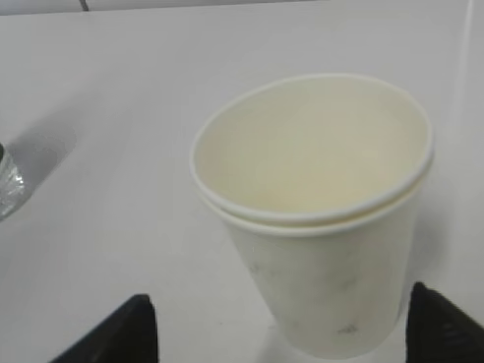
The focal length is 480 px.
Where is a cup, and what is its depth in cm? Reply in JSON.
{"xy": [310, 166], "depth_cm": 18.4}
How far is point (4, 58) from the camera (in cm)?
47.7
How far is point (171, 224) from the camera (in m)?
0.259
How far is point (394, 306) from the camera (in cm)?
17.9
